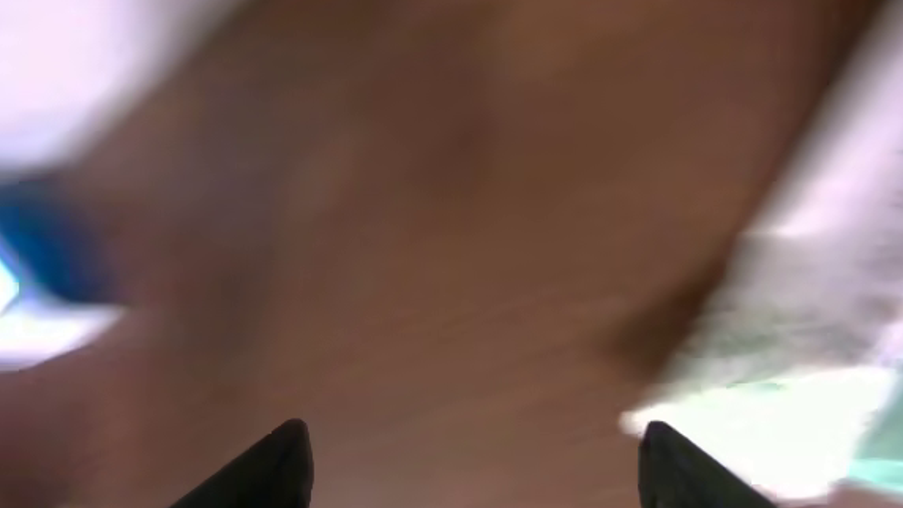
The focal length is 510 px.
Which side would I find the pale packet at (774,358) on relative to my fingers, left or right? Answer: Right.
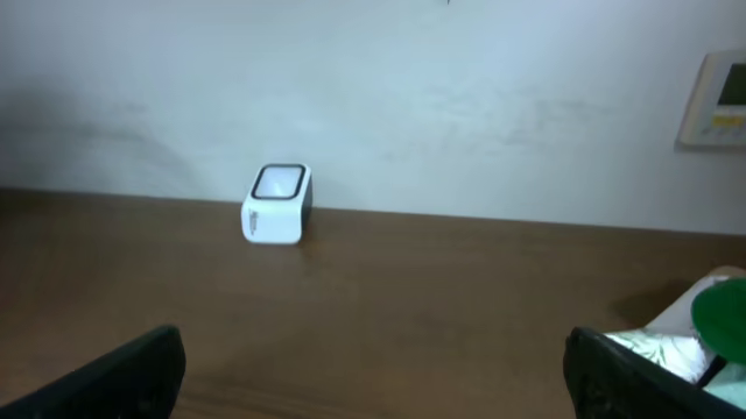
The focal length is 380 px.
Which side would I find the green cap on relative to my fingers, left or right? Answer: Right.
